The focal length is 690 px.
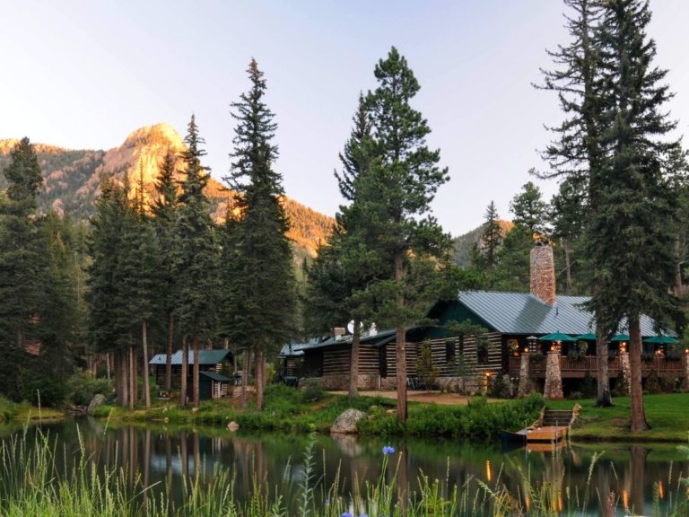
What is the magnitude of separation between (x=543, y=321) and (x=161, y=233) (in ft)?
95.5

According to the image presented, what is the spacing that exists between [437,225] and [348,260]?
4.73 m

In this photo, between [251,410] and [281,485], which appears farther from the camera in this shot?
[251,410]

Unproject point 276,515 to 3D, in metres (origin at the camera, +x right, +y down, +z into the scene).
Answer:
(-0.52, 1.96, 5.30)

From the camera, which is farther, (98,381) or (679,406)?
(98,381)

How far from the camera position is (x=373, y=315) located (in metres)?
33.0

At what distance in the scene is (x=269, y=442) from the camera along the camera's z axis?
30.8m

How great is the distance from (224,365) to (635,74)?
39158 mm

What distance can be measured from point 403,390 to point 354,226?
29.7ft

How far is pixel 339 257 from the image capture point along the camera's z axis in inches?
1416

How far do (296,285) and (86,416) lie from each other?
19.1 metres

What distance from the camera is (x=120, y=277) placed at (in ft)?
169

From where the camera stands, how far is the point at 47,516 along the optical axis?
17.9ft

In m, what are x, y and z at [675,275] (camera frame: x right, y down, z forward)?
(13.25, 0.67, 27.84)

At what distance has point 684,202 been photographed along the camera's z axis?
69.4 m

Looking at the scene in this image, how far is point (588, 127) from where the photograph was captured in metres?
32.4

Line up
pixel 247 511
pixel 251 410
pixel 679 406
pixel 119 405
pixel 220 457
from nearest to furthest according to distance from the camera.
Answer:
pixel 247 511, pixel 220 457, pixel 679 406, pixel 251 410, pixel 119 405

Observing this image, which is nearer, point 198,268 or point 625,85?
point 625,85

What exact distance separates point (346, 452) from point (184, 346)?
25070 mm

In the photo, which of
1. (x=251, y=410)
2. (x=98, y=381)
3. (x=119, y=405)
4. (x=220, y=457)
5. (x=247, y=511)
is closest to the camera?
(x=247, y=511)

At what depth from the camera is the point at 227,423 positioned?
40875 millimetres

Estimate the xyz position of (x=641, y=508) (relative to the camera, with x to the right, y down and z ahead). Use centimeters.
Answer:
(582, 489, 1359)

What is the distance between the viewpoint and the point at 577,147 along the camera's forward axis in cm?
3275
